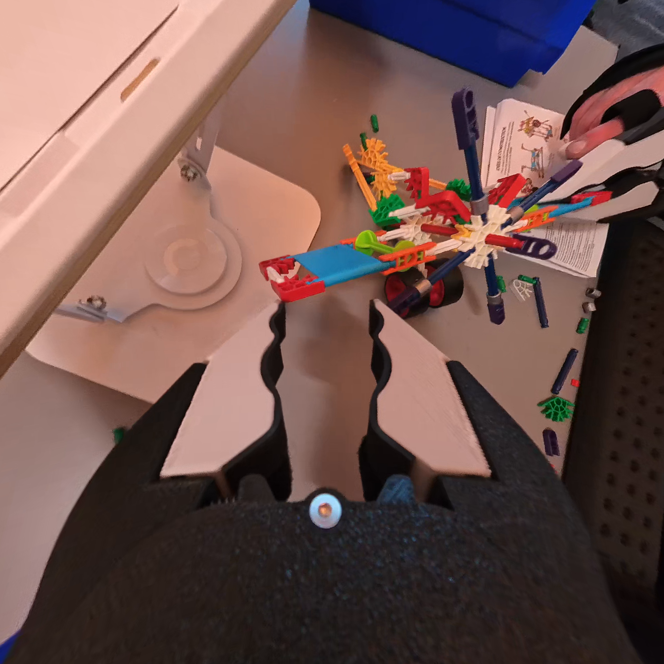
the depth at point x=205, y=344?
about 22.7 cm
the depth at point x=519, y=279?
about 29.8 cm
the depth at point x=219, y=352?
about 9.7 cm
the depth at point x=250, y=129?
about 27.4 cm
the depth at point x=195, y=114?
about 8.1 cm
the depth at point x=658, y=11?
about 186.5 cm
